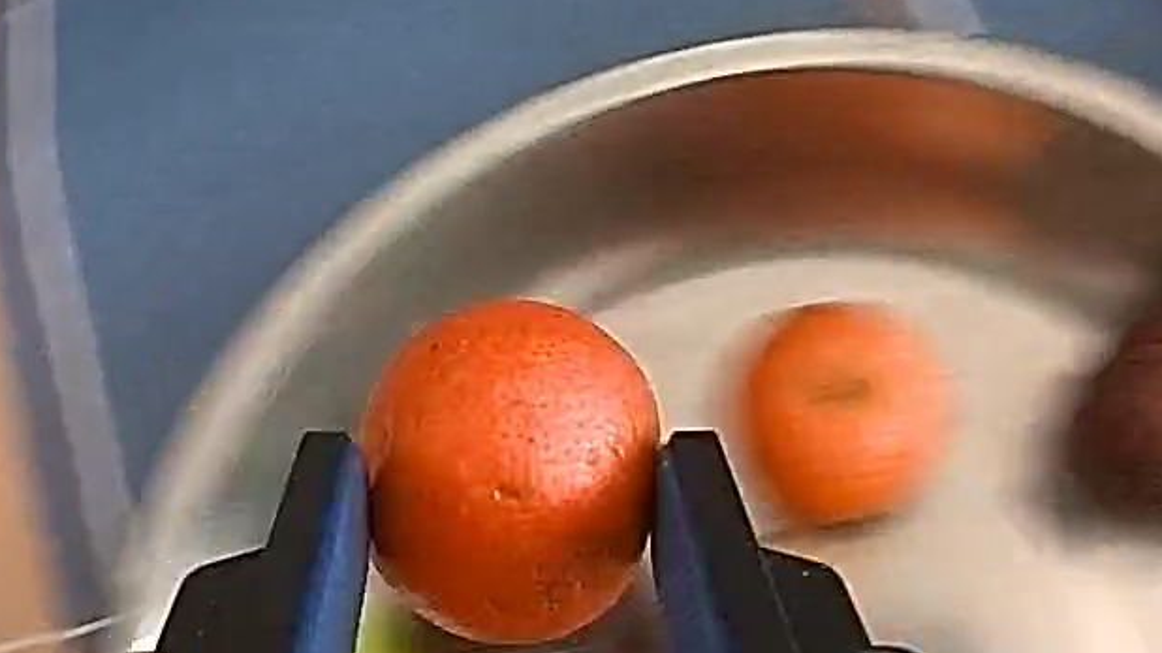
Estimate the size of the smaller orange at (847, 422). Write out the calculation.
True span ≈ 3.4 cm
Endpoints: (847, 303), (847, 522)
Apparent span = 522 - 303 = 219 px
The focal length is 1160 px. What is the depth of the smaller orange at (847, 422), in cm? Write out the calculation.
Distance from the camera = focal length · true span / apparent span = 1160 · 3.4 / 219 = 18.0 cm
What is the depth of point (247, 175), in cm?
24.7
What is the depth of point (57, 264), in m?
0.253
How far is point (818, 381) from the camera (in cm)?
17.0
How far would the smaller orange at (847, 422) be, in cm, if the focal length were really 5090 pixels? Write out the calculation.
Distance from the camera = focal length · true span / apparent span = 5090 · 3.4 / 219 = 79.0 cm
